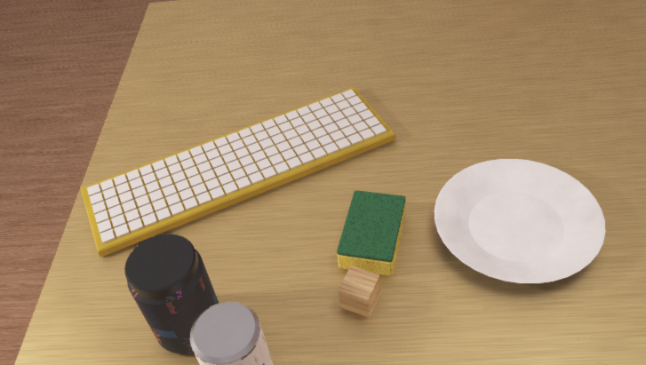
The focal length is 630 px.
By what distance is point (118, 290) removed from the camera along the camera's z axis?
77.6 centimetres

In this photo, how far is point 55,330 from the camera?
74.4 cm

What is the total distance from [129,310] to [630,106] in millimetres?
740

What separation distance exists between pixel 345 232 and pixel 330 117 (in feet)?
0.783

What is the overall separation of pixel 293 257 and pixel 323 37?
0.480 m

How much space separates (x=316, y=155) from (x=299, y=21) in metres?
0.377

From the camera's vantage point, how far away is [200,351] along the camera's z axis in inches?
22.41

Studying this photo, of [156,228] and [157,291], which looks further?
[156,228]

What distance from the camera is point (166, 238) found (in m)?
0.662

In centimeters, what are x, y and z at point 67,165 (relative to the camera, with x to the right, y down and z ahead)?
(-80.5, -5.3, 199.4)

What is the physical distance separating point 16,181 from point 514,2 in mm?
1571

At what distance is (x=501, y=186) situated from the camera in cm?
82.6

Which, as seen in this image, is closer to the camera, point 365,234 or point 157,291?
point 157,291

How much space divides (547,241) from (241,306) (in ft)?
1.267

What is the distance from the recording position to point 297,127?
36.80 inches

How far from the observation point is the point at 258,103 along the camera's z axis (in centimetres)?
100.6

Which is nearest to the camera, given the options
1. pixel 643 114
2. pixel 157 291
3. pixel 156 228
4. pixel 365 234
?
pixel 157 291

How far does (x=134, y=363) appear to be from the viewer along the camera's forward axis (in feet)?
2.310

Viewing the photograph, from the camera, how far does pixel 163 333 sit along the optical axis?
672mm

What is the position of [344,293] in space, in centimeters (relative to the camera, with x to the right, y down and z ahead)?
(2.4, 12.3, 70.3)

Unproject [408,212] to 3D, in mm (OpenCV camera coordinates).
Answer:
(110, 39, 819)

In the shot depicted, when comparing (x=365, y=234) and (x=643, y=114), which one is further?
(x=643, y=114)

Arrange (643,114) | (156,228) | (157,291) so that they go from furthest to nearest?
(643,114) > (156,228) > (157,291)
